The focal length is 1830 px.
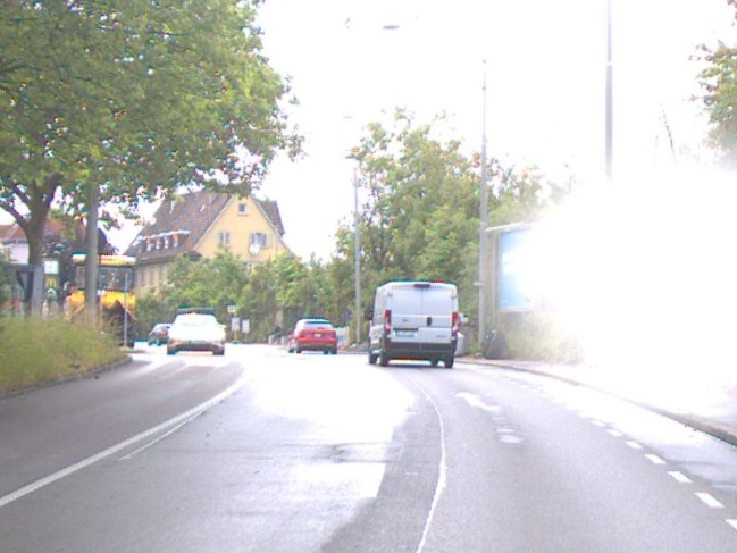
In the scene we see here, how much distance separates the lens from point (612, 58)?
45.2m

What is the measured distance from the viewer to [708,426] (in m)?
22.9

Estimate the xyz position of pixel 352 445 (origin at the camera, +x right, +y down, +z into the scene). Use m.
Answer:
(-0.16, 1.68, 19.19)

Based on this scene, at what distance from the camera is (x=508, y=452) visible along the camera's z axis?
1838 centimetres

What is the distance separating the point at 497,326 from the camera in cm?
6569

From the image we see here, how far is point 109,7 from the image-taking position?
31.2 metres

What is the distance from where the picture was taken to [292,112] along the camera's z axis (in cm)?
4742

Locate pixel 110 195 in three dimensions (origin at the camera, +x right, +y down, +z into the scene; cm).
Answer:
(-580, -175, 4238)

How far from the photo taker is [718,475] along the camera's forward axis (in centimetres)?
1633

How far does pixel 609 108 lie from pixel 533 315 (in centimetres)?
1556

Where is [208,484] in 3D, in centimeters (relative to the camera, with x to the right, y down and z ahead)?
(-127, 160, 1494)

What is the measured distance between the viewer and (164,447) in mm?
19001

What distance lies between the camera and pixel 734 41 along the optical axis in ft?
114

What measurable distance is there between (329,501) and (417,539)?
89.6 inches
